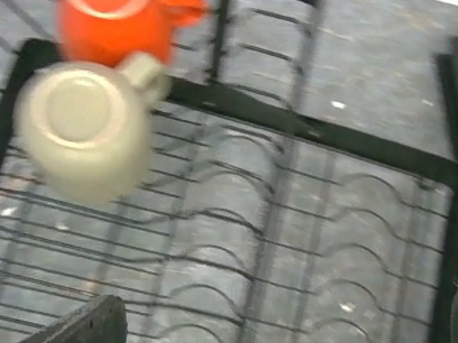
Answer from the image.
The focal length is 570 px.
Q: distance between the orange cup at (120, 13) and the beige cup at (86, 102)? (in meters)

0.050 meters

The beige cup at (86, 102): how wide? (in meters)

0.059 meters

What distance separates the beige cup at (86, 102) from the camera? (in meters)

0.266 meters

